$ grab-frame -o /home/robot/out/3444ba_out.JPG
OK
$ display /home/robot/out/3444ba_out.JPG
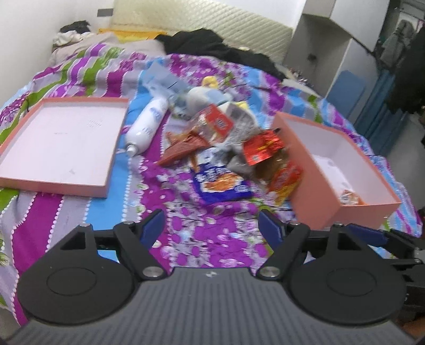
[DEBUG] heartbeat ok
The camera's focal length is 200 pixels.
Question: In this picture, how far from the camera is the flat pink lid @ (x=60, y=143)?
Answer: The depth is 367 mm.

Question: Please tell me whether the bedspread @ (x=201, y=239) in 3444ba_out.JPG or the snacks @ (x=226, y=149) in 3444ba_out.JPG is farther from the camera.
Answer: The snacks is further away.

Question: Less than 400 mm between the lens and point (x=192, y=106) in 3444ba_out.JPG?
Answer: No.

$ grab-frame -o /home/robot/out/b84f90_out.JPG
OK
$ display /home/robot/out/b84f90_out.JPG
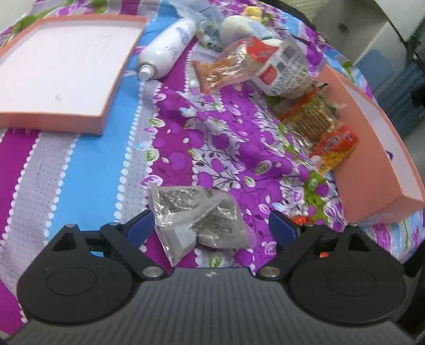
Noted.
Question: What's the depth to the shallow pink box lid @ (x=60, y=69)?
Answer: The camera is 227 mm from the shallow pink box lid @ (x=60, y=69).

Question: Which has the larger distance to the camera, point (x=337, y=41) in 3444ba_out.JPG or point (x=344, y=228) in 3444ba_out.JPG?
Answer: Point (x=337, y=41) in 3444ba_out.JPG is farther.

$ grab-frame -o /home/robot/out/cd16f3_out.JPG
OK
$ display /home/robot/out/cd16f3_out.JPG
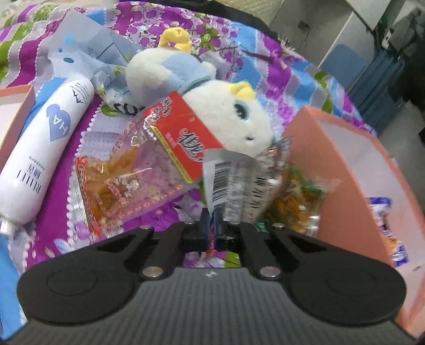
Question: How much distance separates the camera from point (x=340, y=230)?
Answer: That's 188 mm.

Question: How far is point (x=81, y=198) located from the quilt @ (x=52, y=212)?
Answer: The distance is about 39 mm.

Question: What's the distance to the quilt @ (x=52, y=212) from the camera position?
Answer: 155 mm or so.

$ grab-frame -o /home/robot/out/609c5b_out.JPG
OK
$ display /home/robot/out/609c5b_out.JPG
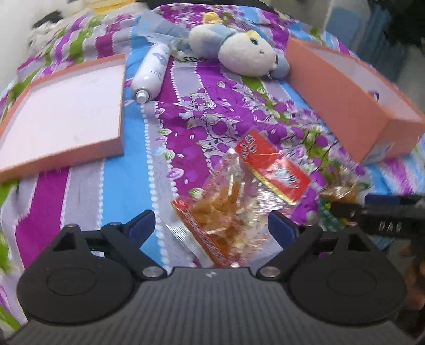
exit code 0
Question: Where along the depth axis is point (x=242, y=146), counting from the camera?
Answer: 246 mm from the camera.

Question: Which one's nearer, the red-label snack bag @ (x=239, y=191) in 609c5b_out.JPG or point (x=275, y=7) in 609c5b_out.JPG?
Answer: The red-label snack bag @ (x=239, y=191) in 609c5b_out.JPG.

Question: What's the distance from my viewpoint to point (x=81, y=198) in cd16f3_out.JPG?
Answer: I'd estimate 179 mm.

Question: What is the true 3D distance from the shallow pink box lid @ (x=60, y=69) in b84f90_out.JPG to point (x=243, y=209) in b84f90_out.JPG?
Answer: 355 mm or so.

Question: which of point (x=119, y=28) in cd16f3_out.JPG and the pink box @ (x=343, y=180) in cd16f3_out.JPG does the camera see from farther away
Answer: Point (x=119, y=28) in cd16f3_out.JPG is further away.

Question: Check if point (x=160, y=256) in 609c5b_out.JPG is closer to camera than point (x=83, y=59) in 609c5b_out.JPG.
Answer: Yes.

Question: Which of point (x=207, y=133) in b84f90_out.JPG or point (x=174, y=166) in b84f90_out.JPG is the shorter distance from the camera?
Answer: I'd say point (x=174, y=166) in b84f90_out.JPG.

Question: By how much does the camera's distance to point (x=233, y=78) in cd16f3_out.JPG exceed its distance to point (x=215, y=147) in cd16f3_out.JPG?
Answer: 260 mm behind.

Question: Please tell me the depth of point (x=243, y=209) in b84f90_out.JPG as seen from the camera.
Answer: 227 mm or so.

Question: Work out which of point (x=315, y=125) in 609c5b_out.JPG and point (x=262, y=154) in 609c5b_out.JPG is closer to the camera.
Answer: point (x=262, y=154) in 609c5b_out.JPG

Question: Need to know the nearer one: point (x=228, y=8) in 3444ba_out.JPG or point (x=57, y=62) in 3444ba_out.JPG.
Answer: Point (x=57, y=62) in 3444ba_out.JPG is closest.

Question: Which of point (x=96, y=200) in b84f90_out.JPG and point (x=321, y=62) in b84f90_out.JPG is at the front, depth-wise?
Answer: Point (x=96, y=200) in b84f90_out.JPG is closest.

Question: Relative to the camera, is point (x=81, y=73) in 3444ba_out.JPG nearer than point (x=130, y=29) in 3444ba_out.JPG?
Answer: Yes.

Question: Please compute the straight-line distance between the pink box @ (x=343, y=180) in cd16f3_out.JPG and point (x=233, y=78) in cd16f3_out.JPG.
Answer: Estimated: 356 mm.

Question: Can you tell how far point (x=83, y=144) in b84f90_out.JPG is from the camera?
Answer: Point (x=83, y=144) in b84f90_out.JPG sits about 186 mm away.

